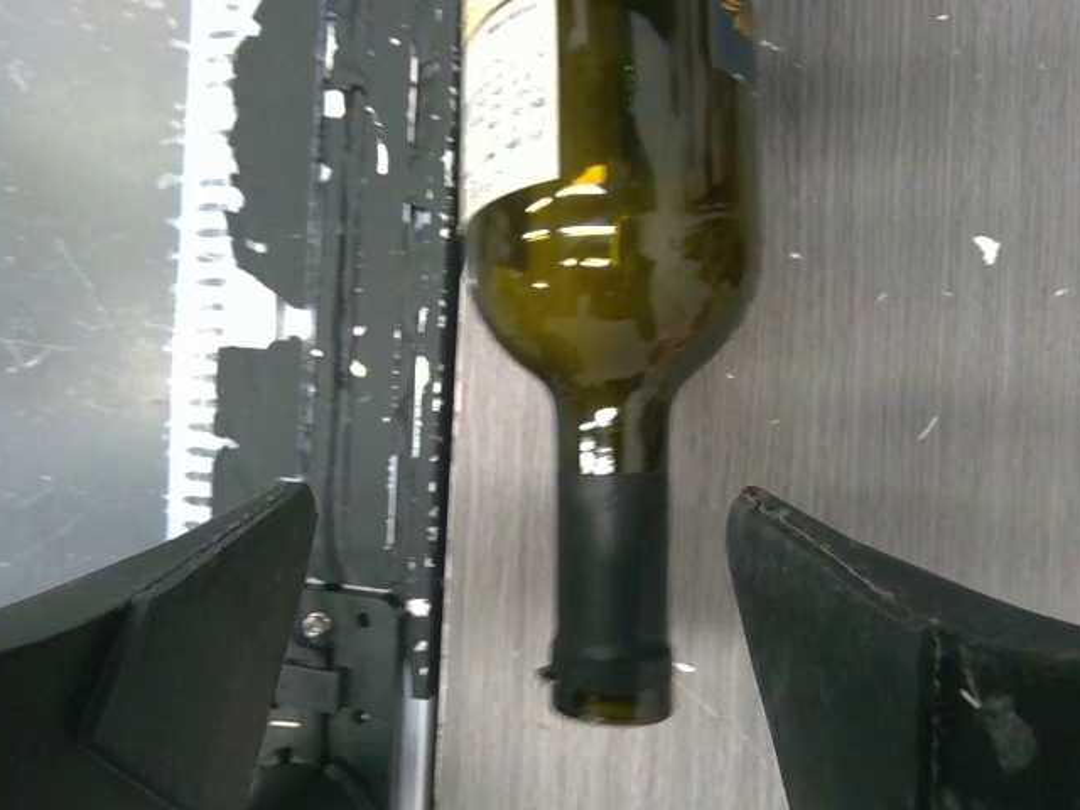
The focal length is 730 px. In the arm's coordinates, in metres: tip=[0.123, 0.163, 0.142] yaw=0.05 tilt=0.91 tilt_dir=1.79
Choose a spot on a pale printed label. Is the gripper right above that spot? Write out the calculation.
Pale printed label: pixel (513, 113)
Spot straight below the gripper: (590, 468)
Error right in the image ≈ -0.003 m
Error up in the image ≈ 0.085 m
Image right, in the arm's axes = (cos(yaw), sin(yaw)) = (cos(0.05), sin(0.05)) = (0.999, 0.050)
Image up, in the arm's axes = (-sin(yaw), cos(yaw)) = (-0.050, 0.999)
Move = error right × image right + error up × image up = -0.003 × (0.999, 0.050) + 0.085 × (-0.050, 0.999) = (-0.007, 0.085) m
Target = tip + move = (0.123, 0.163) + (-0.007, 0.085) = (0.116, 0.248) m
Length of the move = √((-0.007)² + 0.085²) = 0.085 m
Lined up (within 0.02 m)? 0.085 ≥ 0.02, so no
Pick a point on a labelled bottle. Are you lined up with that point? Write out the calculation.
Labelled bottle: pixel (608, 206)
Spot straight below the gripper: (590, 468)
Error right in the image ≈ 0.019 m
Error up in the image ≈ 0.061 m
Image right, in the arm's axes = (cos(yaw), sin(yaw)) = (cos(0.05), sin(0.05)) = (0.999, 0.050)
Image up, in the arm's axes = (-sin(yaw), cos(yaw)) = (-0.050, 0.999)
Move = error right × image right + error up × image up = 0.019 × (0.999, 0.050) + 0.061 × (-0.050, 0.999) = (0.016, 0.062) m
Target = tip + move = (0.123, 0.163) + (0.016, 0.062) = (0.139, 0.225) m
Length of the move = √(0.016² + 0.062²) = 0.064 m
Lined up (within 0.02 m)? 0.064 ≥ 0.02, so no
